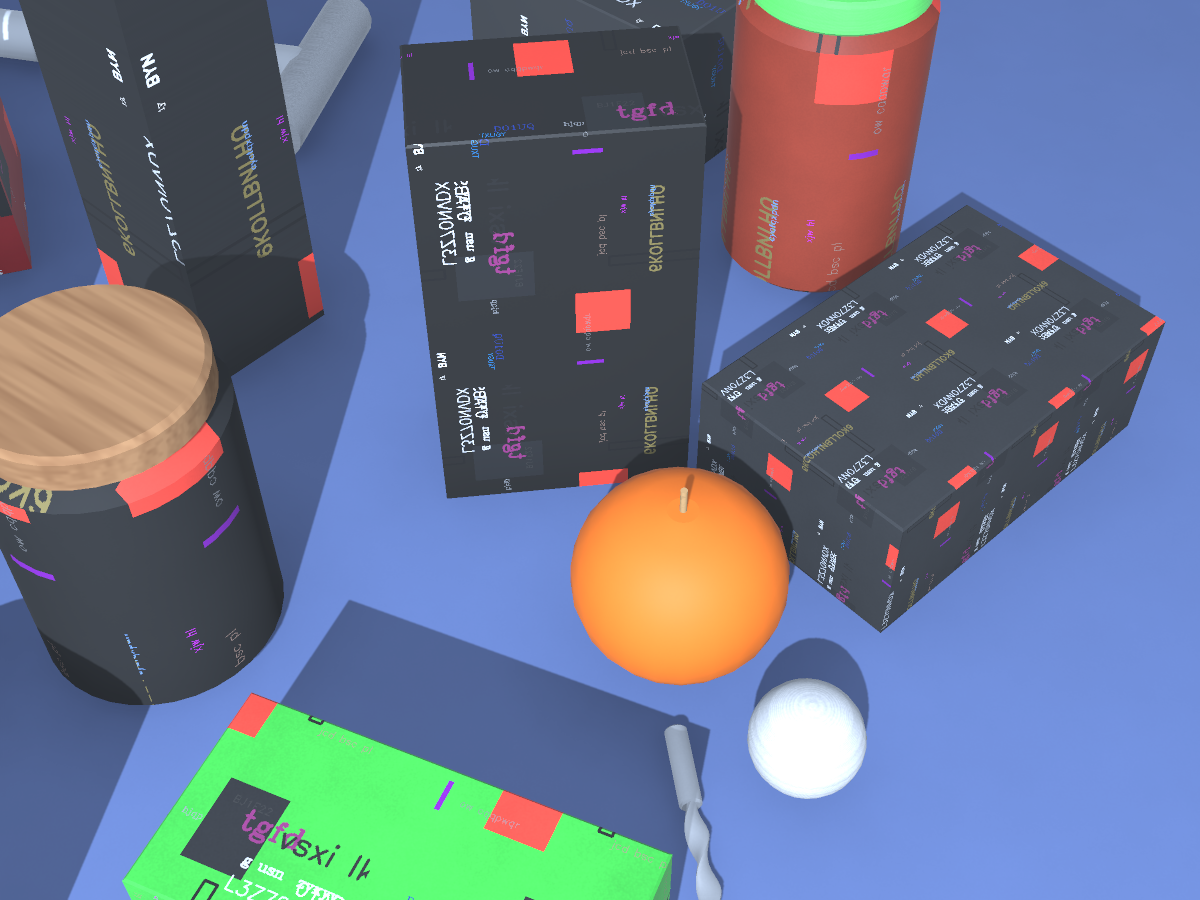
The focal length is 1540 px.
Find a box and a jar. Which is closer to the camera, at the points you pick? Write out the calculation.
Box: pixel (926, 408), depth ≈ 56.6 cm
Jar: pixel (131, 496), depth ≈ 47.0 cm
Compare the depths: 47.0 < 56.6
Closer to the camera: jar
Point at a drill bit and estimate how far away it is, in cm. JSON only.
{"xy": [691, 805], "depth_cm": 51.5}
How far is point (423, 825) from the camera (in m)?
0.436
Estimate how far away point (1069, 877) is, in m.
0.505
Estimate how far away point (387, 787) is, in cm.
44.4
